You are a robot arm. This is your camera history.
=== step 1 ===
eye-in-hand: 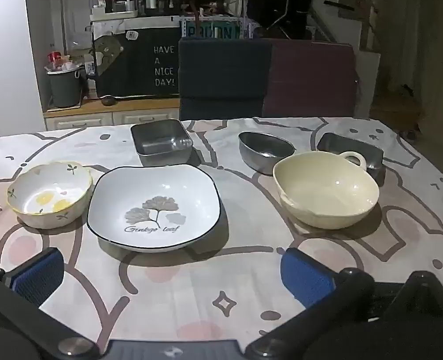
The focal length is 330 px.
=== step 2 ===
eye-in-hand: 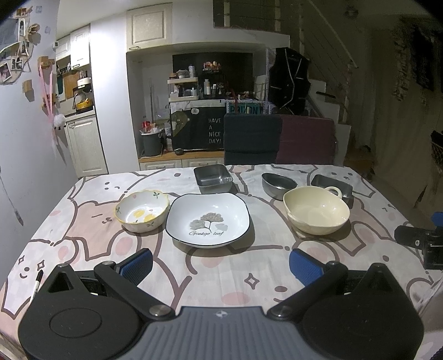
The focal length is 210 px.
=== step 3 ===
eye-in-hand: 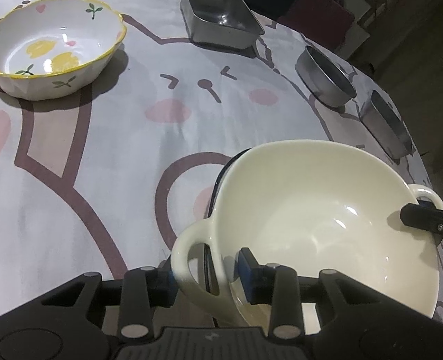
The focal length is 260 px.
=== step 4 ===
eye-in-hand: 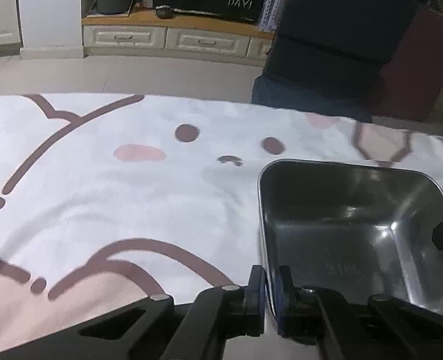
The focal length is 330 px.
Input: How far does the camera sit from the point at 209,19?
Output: around 171.4cm
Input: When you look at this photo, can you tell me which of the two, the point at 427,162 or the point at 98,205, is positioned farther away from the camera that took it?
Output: the point at 427,162
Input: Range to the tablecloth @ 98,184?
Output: around 26.7cm
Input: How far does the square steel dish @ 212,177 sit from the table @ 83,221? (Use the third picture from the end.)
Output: around 43.5cm
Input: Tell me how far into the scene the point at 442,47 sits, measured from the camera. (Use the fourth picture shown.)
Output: around 148.5cm
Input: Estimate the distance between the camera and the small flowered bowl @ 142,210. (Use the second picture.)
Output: around 53.3cm
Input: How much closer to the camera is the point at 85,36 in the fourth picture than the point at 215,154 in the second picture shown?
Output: 60.1cm
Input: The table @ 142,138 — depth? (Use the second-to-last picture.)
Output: around 20.8cm
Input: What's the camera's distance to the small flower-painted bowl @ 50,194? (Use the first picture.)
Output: around 49.8cm
